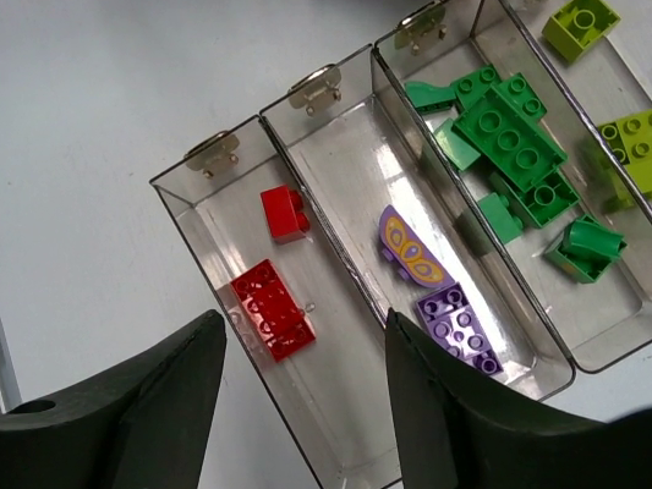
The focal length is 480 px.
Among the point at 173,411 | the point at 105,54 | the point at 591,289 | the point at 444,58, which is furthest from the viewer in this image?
the point at 105,54

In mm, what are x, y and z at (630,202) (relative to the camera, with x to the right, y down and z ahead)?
(173, -24, 271)

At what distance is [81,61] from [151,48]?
59 mm

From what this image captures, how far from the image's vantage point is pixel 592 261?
30.3 cm

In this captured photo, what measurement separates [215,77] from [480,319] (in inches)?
10.35

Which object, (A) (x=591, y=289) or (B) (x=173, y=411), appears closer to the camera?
(B) (x=173, y=411)

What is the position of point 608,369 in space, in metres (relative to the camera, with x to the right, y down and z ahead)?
(0.185, 0.082, 0.308)

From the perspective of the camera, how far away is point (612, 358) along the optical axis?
0.841ft

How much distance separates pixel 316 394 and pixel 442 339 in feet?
0.31

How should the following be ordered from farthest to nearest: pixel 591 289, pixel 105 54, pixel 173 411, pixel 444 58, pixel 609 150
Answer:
pixel 105 54 > pixel 444 58 > pixel 591 289 > pixel 609 150 > pixel 173 411

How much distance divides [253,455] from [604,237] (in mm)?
268

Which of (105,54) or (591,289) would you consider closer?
(591,289)

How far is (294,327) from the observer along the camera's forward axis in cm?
31.5

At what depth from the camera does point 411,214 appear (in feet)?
1.11

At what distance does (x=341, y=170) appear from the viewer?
34.8 cm

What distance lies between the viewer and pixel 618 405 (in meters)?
0.30

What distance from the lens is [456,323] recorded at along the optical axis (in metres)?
0.30

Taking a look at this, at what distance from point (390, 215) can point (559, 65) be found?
0.17 m

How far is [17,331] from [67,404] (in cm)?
34.5

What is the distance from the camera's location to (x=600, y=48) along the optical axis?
33.8 cm

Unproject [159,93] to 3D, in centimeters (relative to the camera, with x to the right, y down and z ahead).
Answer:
(-12.8, -11.6, 37.3)

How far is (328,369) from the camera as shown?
32.9 centimetres

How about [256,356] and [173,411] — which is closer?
[173,411]
